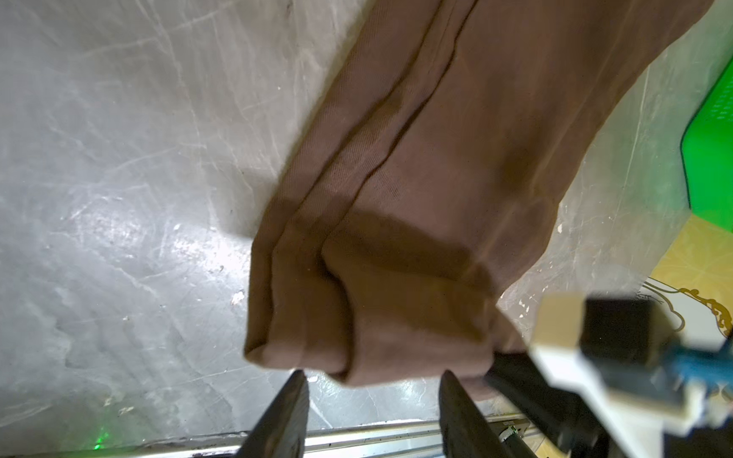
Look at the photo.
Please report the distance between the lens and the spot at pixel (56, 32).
About 0.114 metres.
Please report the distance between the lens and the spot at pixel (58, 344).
About 0.155 metres.
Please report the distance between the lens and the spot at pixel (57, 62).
About 0.117 metres.
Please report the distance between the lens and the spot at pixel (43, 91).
About 0.118 metres.
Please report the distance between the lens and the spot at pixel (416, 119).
About 0.181 metres.
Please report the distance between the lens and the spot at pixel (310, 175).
About 0.176 metres.
